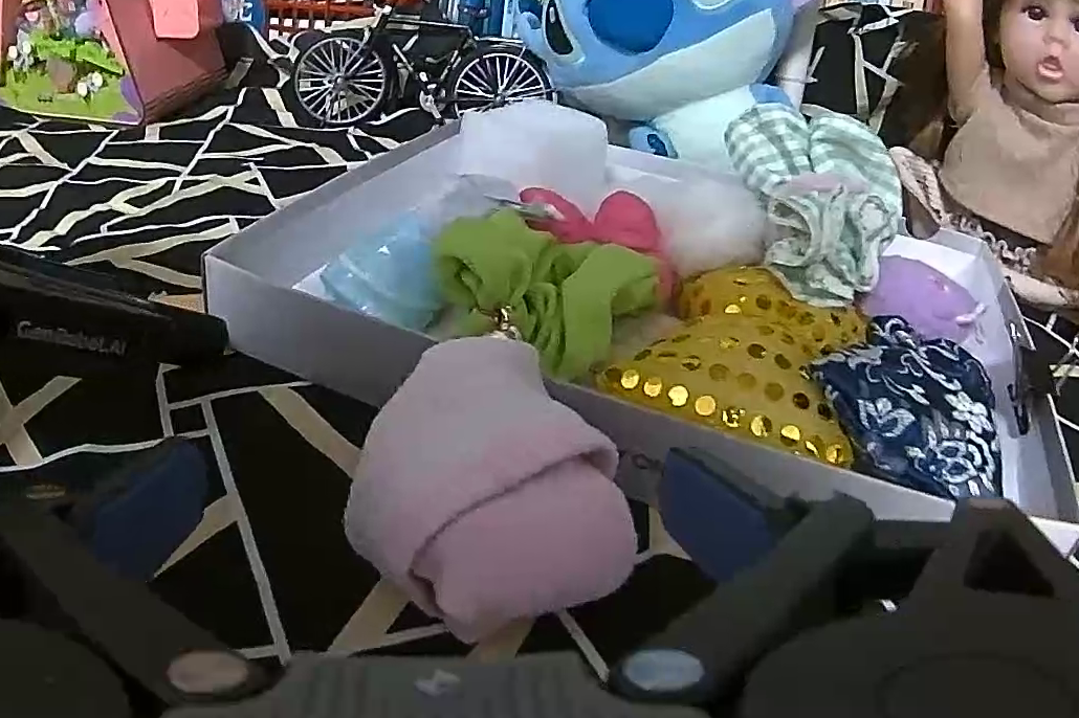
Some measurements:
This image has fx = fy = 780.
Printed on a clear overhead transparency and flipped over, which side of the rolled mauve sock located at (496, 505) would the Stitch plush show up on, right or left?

left

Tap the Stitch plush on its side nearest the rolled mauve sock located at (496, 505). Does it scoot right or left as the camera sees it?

right

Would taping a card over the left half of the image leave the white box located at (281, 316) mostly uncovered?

no

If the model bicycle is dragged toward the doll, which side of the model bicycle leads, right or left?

right

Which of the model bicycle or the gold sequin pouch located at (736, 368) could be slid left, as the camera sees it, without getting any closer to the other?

the model bicycle

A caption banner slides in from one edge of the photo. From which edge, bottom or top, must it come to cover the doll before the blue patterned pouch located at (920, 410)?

top

